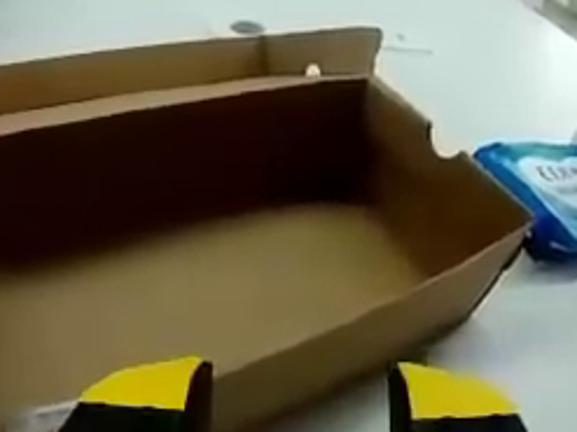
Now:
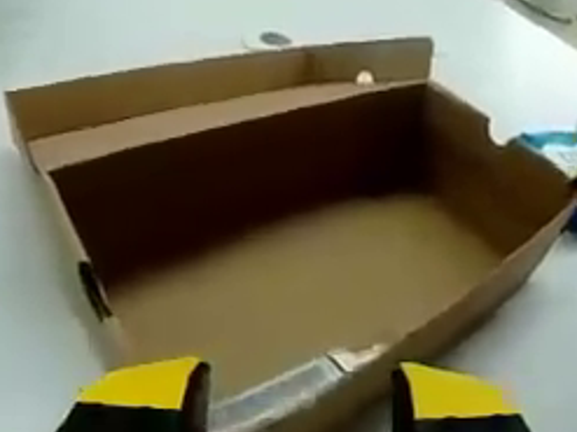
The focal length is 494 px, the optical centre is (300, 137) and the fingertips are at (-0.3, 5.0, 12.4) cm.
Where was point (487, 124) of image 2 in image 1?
[429, 129]
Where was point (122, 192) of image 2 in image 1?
[36, 178]
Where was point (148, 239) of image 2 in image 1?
[70, 227]
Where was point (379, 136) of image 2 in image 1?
[308, 135]
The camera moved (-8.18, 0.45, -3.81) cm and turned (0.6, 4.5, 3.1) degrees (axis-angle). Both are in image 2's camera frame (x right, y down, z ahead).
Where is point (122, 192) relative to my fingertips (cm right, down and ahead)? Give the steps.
Same point in image 1: (36, 178)
Lens distortion: too large to triangulate
Depth by eye ≈ 25.2 cm
Right of the camera ≈ -9.6 cm
Down from the camera ≈ 2.9 cm
Offset = (right, down, depth) - fingertips = (-9.6, 2.9, 25.2) - (-0.3, 5.0, 12.4) = (-9.3, -2.1, 12.8) cm
Between the fingers? no
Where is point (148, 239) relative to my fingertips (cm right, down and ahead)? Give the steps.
Same point in image 1: (70, 227)
Lens distortion: too large to triangulate
Depth by eye ≈ 28.1 cm
Right of the camera ≈ -9.1 cm
Down from the camera ≈ 6.1 cm
Offset = (right, down, depth) - fingertips = (-9.1, 6.1, 28.1) - (-0.3, 5.0, 12.4) = (-8.8, 1.1, 15.7) cm
Between the fingers? no
